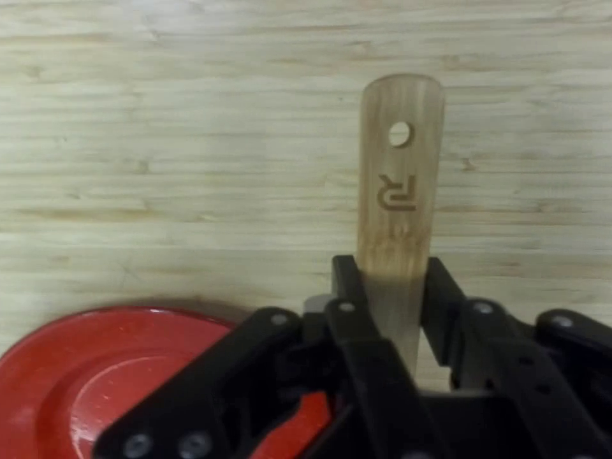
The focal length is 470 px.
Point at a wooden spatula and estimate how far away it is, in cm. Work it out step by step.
Location: (404, 102)
Edges: (358, 220), (431, 225)
Apparent size = sqrt((431 - 358)^2 + (225 - 220)^2) = 73 px
Real size: about 2.3 cm
Depth = focal length * real size / apparent size = 470 * 2.3 / 73 = 14.8 cm
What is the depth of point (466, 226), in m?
0.248
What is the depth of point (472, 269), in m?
0.257
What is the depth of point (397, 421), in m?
0.077
